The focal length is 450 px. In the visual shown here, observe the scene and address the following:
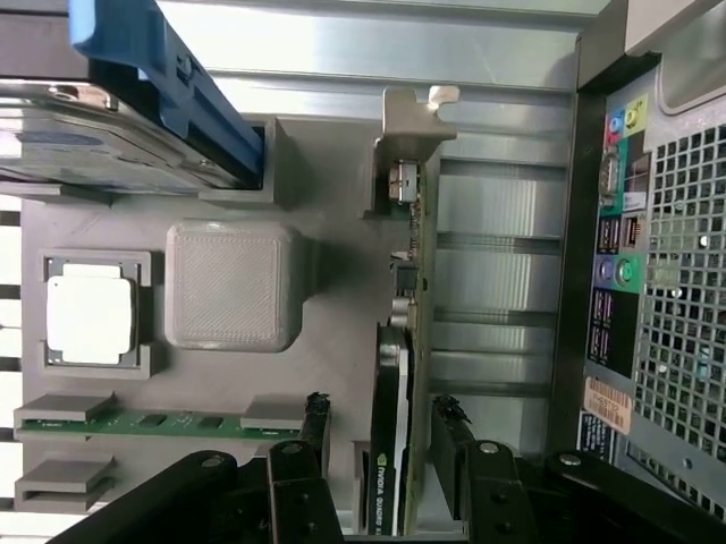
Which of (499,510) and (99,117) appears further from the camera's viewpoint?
(99,117)

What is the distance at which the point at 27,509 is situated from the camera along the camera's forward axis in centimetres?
21.9

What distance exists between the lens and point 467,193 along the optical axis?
0.790ft

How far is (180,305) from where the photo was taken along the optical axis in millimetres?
96

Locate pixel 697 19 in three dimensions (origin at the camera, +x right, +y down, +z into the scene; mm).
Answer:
(129, -99, 171)

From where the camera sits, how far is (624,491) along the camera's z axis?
0.09m

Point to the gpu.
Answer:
(393, 431)

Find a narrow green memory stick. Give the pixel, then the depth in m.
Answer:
(146, 423), 0.221 m

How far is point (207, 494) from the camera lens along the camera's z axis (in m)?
0.09

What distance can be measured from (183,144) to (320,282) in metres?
0.12

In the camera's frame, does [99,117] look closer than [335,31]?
Yes

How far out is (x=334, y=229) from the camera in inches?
9.29

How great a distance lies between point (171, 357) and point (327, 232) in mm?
107

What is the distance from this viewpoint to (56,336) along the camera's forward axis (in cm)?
22.1

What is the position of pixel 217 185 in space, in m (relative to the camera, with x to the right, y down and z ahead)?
(-0.061, -0.039, 0.188)

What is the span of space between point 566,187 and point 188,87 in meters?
0.19

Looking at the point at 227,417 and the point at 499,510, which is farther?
the point at 227,417

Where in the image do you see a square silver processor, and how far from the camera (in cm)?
(92, 321), 22.1 cm

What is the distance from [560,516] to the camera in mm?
93

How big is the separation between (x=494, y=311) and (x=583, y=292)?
4.6cm
